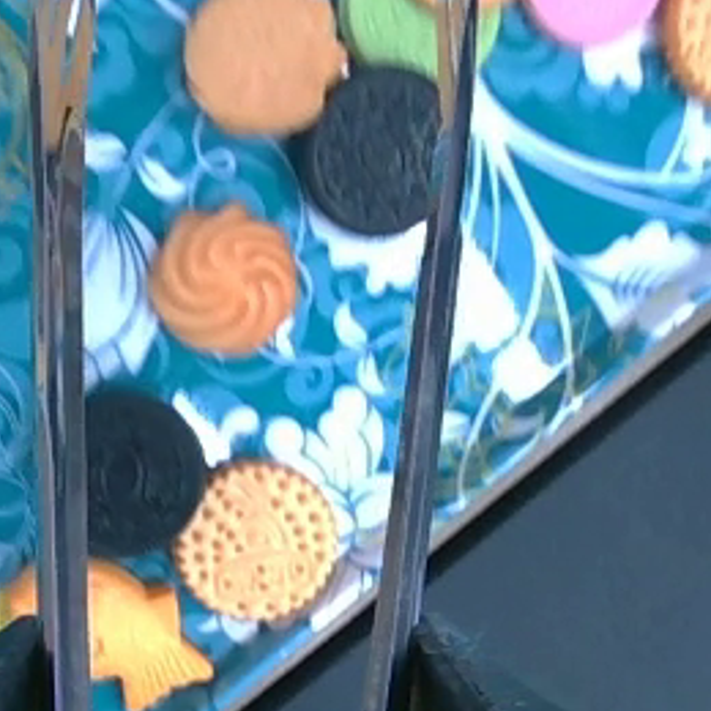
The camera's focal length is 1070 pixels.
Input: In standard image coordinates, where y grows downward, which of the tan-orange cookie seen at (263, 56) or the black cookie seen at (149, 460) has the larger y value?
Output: the black cookie
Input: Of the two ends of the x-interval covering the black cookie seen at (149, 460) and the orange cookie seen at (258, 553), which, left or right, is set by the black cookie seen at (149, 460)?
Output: left
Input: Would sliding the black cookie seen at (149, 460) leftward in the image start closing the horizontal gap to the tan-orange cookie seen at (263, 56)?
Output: no
